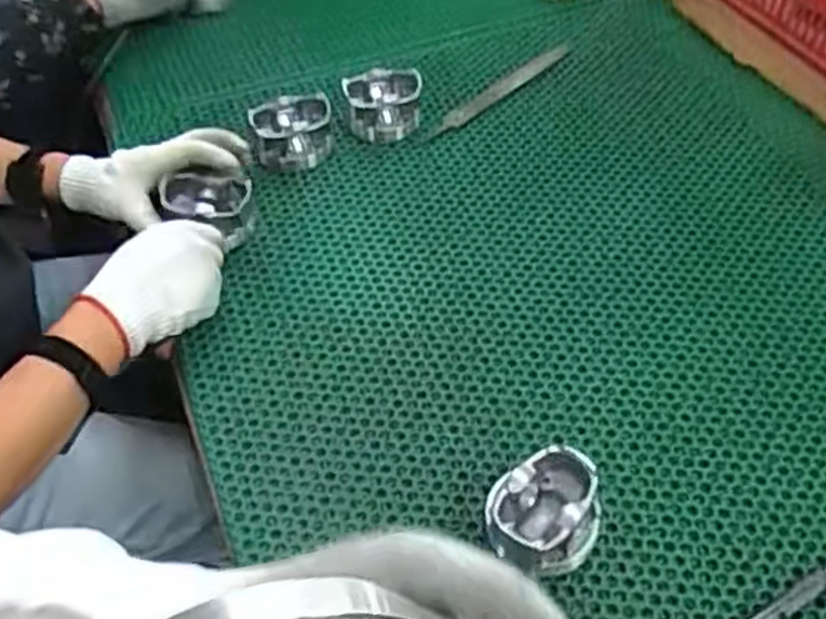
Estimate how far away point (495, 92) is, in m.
0.973
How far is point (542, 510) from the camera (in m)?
0.602
